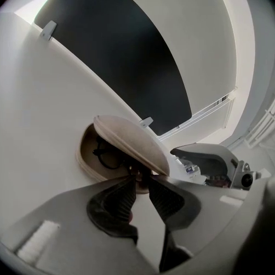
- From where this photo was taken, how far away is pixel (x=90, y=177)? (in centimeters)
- 10.7 centimeters
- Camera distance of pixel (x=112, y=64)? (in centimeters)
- 19.9 centimeters
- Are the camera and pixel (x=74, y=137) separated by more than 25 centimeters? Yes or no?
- no
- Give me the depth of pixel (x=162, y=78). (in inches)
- 9.8 inches
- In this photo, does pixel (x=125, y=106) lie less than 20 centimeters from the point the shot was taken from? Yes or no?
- no
